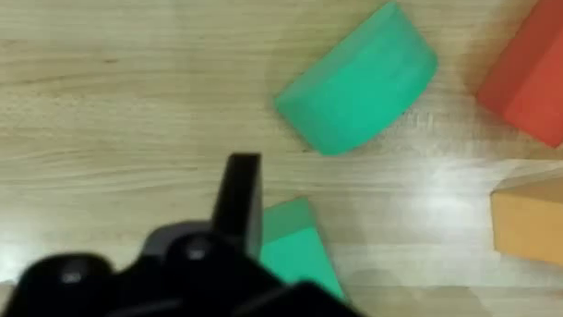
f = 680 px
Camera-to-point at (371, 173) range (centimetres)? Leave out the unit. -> 37
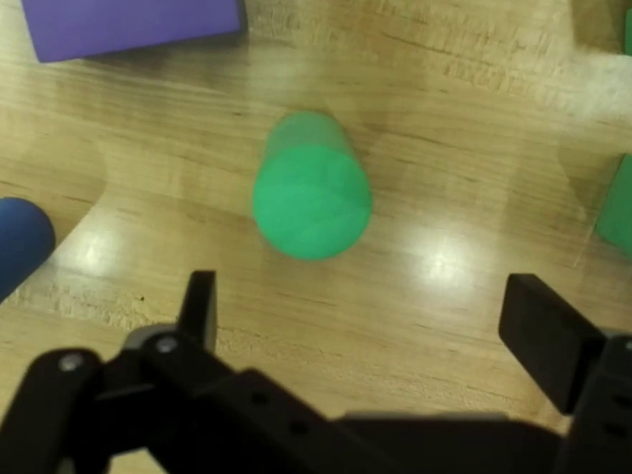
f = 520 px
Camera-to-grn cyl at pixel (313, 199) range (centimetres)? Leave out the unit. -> 16
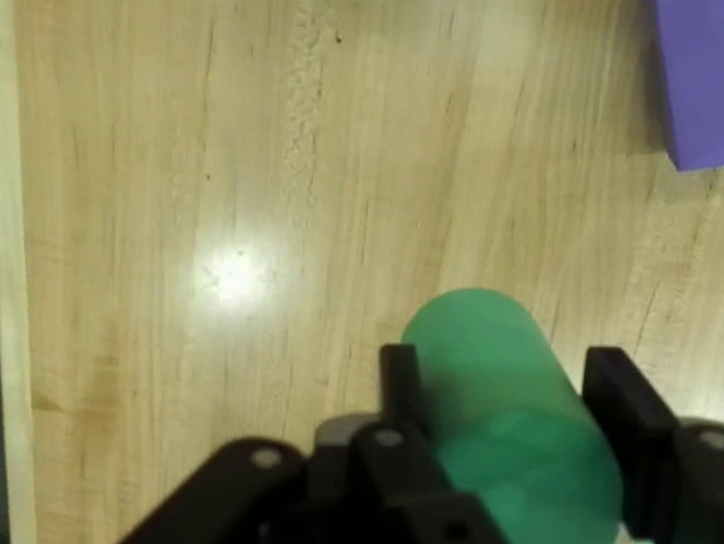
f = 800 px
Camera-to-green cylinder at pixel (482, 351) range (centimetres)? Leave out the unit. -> 16
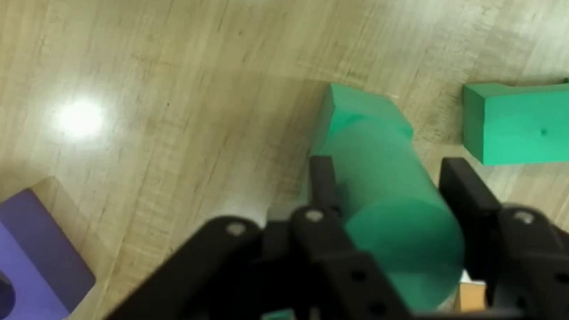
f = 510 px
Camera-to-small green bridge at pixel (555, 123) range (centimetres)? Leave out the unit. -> 26
